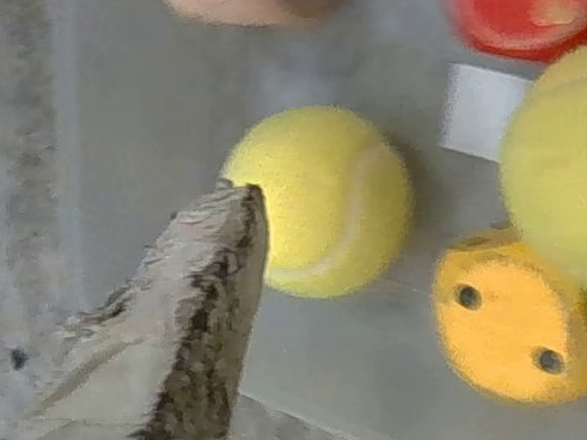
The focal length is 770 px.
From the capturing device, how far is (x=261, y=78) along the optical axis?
13.92 inches

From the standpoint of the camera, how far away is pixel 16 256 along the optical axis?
494 mm

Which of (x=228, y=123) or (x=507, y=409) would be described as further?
(x=228, y=123)

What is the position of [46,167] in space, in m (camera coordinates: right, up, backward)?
(-0.132, 0.028, -0.462)

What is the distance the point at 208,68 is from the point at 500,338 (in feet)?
0.66

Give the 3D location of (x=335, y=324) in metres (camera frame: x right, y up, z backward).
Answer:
(0.019, -0.047, -0.347)

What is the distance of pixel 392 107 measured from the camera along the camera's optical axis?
310 millimetres

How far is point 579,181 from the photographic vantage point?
0.636ft

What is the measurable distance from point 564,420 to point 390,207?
0.11 meters

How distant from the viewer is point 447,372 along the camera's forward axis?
0.31m

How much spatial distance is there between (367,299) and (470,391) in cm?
5.9

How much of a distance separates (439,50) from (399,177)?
0.183 feet

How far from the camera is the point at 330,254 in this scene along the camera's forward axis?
0.871 ft

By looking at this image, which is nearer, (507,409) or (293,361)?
(507,409)

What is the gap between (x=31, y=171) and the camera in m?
0.47

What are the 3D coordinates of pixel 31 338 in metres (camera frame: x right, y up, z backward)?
(-0.152, -0.072, -0.497)

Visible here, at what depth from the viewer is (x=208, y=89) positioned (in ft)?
1.23

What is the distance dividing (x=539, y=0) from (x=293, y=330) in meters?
0.20

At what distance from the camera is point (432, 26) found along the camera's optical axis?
293mm

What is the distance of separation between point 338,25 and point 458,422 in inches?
6.78
